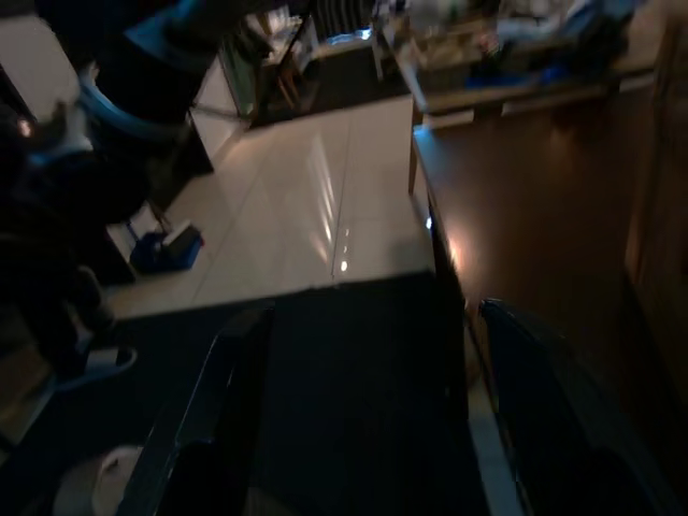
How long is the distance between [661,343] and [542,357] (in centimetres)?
23.3

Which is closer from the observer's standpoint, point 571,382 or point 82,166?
point 571,382

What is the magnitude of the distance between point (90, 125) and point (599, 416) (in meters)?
0.31

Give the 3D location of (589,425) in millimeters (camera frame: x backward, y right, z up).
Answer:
(-67, 38, -27)

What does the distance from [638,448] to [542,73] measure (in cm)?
78.1

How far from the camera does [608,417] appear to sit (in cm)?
6.8

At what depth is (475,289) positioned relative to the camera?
0.34 m

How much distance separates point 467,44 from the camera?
2.845 ft

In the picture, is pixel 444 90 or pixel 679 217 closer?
pixel 679 217

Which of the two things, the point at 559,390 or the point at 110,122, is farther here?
the point at 110,122

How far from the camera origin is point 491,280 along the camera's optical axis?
0.35 m

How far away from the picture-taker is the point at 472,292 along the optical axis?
1.104 ft

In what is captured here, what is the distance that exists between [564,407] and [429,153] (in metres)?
0.58

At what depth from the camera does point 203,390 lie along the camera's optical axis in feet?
0.24

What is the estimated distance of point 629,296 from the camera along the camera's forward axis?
0.967 ft

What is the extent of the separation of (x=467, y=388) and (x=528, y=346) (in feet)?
2.85

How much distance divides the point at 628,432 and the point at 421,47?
973 mm

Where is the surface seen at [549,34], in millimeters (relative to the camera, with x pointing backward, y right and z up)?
(-704, 334, 352)

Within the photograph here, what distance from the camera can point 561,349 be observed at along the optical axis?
0.08 m

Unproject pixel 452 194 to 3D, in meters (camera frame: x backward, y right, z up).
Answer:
(-0.495, 0.122, 0.066)

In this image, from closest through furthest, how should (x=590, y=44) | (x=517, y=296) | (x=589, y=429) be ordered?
(x=589, y=429) → (x=517, y=296) → (x=590, y=44)

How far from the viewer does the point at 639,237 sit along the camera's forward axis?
0.967 ft

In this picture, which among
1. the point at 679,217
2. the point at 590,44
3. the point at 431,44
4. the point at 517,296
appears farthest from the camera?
the point at 431,44
